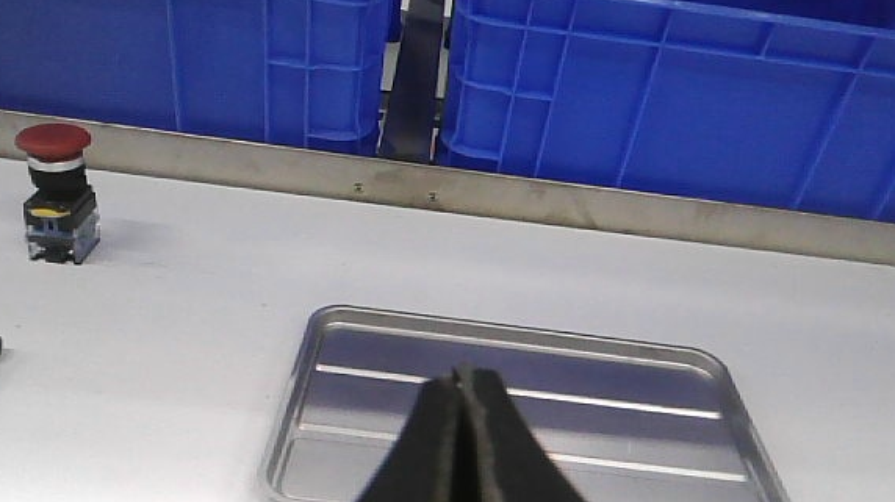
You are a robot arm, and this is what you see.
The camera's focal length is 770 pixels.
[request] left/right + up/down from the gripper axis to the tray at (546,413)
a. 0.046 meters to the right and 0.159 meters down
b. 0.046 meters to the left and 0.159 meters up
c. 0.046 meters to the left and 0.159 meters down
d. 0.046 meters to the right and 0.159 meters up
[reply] a
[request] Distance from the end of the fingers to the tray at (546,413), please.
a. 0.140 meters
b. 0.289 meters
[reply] b
